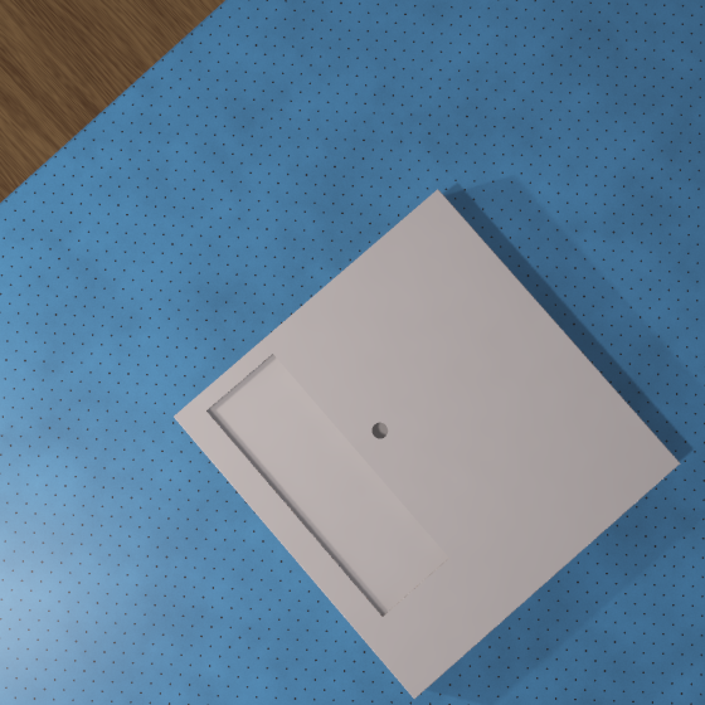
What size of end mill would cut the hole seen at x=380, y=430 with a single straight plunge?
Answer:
1 cm
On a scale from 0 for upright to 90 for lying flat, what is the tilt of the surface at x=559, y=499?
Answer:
90°
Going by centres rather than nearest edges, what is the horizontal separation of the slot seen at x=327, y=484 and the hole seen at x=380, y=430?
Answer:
4 cm
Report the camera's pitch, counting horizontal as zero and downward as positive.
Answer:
86°
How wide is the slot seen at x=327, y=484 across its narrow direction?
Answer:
5 cm
